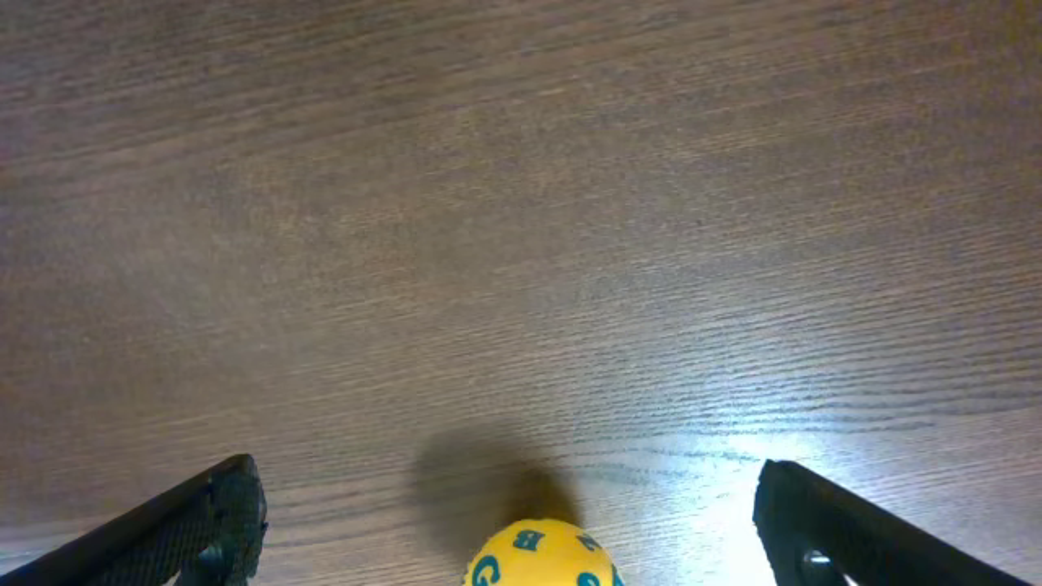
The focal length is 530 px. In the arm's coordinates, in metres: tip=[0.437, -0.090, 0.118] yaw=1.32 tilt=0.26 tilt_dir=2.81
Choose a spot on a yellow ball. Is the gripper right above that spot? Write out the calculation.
Yellow ball: pixel (541, 554)
Where the gripper would land: (511, 323)
Error right in the image ≈ 0.011 m
Error up in the image ≈ -0.077 m
Image right, in the arm's axes = (cos(yaw), sin(yaw)) = (cos(1.32), sin(1.32)) = (0.248, 0.969)
Image up, in the arm's axes = (-sin(yaw), cos(yaw)) = (-0.969, 0.248)
Move = error right × image right + error up × image up = 0.011 × (0.248, 0.969) + (-0.077) × (-0.969, 0.248) = (0.077, -0.008) m
New position = tip + move = (0.437, -0.090) + (0.077, -0.008) = (0.514, -0.098) m
Length of the move = √(0.077² + (-0.008)²) = 0.077 m
Lined up (within 0.02 m)? 0.077 ≥ 0.02, so no
